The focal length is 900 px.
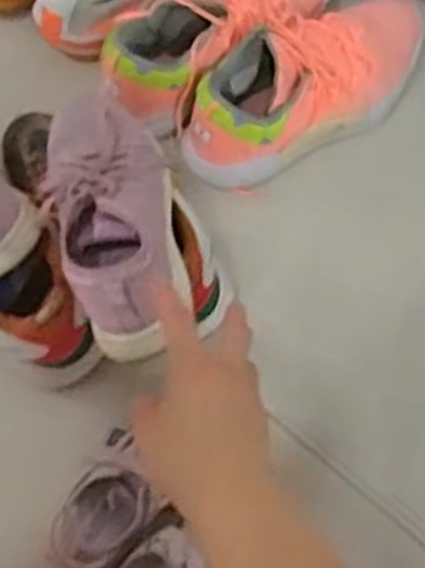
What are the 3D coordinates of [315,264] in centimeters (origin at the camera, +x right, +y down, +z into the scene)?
(10.9, -2.1, 94.6)

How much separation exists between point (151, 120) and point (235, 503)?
57.6cm

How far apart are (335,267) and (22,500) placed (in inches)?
15.45

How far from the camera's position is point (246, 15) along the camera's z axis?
928 millimetres

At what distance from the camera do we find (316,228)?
962 mm

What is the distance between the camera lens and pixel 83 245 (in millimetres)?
749

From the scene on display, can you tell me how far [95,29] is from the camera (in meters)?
0.978

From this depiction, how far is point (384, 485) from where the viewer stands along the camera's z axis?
87.8cm

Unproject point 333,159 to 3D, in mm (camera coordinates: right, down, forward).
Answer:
(135, -139, 990)

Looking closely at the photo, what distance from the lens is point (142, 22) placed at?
925mm

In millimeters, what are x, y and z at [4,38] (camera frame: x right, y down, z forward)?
(-256, -305, 1114)

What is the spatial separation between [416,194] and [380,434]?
26.3 cm

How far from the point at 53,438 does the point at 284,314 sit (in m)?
0.264

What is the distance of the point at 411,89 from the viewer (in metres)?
1.030

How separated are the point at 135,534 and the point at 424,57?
2.098ft

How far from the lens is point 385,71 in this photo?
979 millimetres

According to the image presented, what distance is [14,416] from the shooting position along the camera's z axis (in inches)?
36.43

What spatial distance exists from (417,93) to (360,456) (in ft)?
1.395
